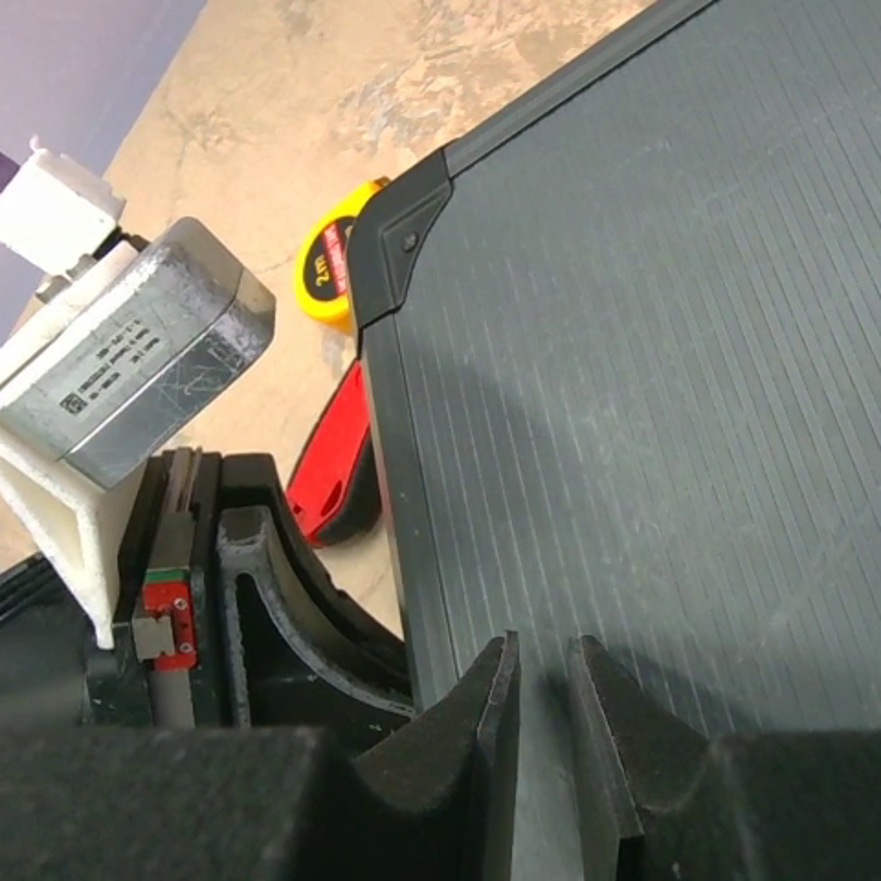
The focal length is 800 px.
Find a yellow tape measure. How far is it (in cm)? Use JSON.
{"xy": [320, 257], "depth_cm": 35.2}
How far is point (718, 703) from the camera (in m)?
0.136
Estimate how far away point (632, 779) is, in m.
0.075
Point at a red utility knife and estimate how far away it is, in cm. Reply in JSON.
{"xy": [331, 487], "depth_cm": 31.7}
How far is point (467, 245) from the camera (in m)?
0.190
